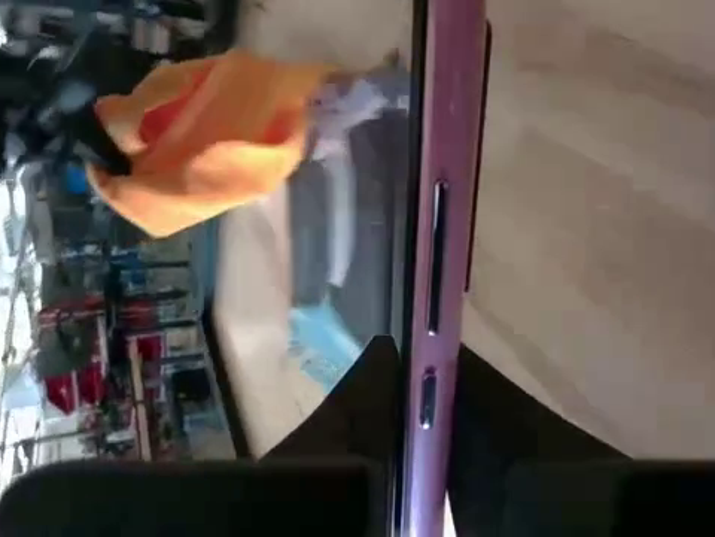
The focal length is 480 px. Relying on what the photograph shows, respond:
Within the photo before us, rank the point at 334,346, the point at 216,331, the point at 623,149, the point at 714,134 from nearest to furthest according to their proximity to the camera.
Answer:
the point at 714,134, the point at 623,149, the point at 334,346, the point at 216,331

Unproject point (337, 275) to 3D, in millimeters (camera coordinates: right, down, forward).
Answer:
(-14, 5, 339)

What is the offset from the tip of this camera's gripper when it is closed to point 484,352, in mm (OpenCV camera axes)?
(46, 20, 117)

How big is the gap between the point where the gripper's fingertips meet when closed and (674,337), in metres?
0.093

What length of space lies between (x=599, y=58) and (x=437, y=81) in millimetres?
134

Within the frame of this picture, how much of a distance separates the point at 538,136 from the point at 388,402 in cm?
15.7

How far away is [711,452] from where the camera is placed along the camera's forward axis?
137mm

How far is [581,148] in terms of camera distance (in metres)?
0.174

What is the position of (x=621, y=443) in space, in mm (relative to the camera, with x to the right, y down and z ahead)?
(92, 61, 163)

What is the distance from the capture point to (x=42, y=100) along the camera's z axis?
0.357 m

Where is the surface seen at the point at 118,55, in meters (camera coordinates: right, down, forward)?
(-0.182, -0.162, 0.372)

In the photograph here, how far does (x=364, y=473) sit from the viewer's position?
0.034 meters

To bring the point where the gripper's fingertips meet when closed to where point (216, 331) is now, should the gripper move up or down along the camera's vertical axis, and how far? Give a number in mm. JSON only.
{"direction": "down", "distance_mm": 89}

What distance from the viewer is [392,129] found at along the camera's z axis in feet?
0.903

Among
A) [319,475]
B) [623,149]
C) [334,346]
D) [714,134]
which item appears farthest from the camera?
[334,346]

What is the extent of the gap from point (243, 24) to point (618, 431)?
0.602 meters

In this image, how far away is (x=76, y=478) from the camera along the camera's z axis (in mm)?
35

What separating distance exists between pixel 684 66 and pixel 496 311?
11.6 centimetres

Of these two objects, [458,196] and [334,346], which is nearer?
[458,196]

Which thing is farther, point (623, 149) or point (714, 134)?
point (623, 149)

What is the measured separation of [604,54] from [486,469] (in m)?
0.159

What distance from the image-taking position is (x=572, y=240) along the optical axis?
0.588ft

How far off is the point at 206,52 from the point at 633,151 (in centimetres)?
60.4

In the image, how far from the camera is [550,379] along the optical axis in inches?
7.52

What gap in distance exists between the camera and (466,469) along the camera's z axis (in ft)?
0.237

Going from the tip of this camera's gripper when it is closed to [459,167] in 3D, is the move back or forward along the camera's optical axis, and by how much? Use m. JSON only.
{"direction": "back", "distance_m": 0.041}
